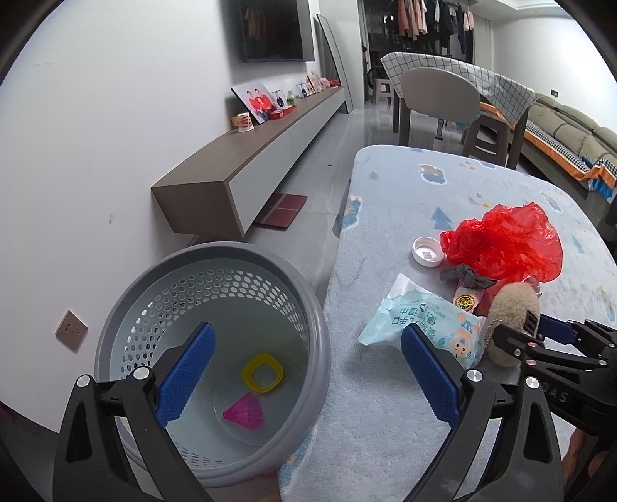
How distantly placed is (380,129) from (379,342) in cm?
245.2

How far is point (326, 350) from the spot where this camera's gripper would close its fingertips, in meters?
0.059

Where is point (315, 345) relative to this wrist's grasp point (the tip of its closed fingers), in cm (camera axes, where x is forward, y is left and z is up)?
(4.3, -0.5, -3.2)

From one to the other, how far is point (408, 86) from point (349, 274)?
1.003 metres

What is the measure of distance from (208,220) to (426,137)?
7.570 ft

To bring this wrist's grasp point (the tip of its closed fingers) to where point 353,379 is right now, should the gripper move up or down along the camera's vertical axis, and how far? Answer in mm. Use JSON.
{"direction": "down", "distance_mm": 62}

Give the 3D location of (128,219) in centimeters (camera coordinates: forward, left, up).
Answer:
(56.3, 55.5, 12.0)

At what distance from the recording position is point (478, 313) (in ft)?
0.639

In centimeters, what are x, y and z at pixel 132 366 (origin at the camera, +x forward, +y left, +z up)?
(21.6, 22.5, -13.7)

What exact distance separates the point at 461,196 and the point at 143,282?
504 millimetres

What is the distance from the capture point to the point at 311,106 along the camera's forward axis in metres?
1.235

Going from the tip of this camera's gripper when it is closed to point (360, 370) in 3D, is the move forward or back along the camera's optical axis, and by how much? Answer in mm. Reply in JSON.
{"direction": "forward", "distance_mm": 45}

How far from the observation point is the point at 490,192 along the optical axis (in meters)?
0.349

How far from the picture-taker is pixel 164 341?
28.3 centimetres

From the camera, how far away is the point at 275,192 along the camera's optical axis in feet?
4.020

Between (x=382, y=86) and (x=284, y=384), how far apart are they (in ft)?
13.559

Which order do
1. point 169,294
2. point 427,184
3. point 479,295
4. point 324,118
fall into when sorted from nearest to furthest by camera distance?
1. point 479,295
2. point 169,294
3. point 427,184
4. point 324,118

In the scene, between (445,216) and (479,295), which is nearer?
(479,295)

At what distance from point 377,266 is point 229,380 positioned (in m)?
0.346

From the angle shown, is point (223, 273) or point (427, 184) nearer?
point (223, 273)

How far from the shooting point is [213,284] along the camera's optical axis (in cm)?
30.4

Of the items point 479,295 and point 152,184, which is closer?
point 479,295

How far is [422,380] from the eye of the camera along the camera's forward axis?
82mm

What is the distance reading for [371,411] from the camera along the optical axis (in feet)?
0.493

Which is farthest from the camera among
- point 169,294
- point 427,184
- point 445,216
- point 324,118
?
point 324,118

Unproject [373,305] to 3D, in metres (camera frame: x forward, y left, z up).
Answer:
(0.219, -0.062, -0.045)

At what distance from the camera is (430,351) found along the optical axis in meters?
0.082
